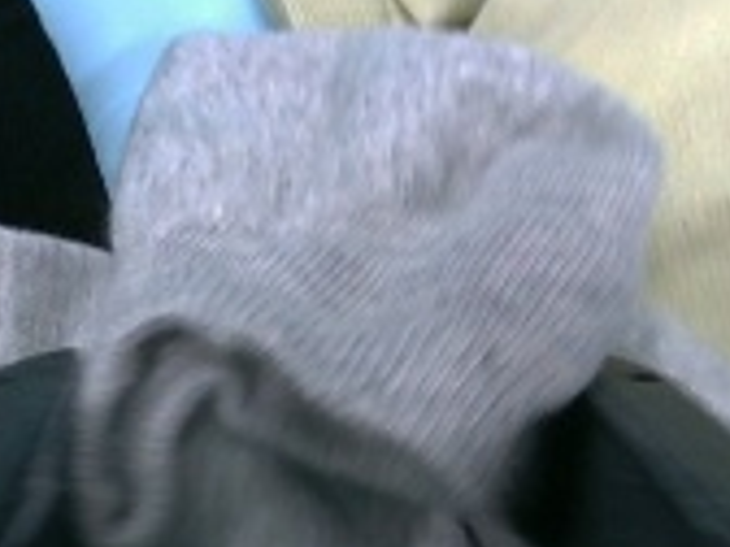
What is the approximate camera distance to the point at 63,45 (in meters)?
0.14

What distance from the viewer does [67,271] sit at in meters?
0.12

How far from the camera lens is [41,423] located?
8.2cm

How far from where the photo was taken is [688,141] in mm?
149

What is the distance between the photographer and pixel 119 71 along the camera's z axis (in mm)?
146

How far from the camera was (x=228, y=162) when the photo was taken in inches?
4.15

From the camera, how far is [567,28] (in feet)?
0.48

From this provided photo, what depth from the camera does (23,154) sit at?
0.404 ft

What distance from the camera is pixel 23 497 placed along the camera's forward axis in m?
0.07
